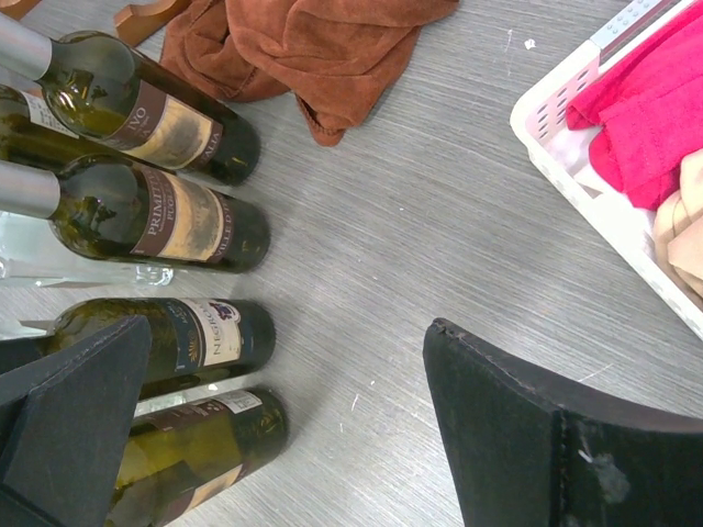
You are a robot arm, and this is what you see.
Would the basket near (580, 70) be on the left or right hand side of a person facing the camera head-on?
left
With the camera turning rightward, would whatever is at the centre of the current view leave the shot later or earlier than the basket near (580, 70)?
earlier
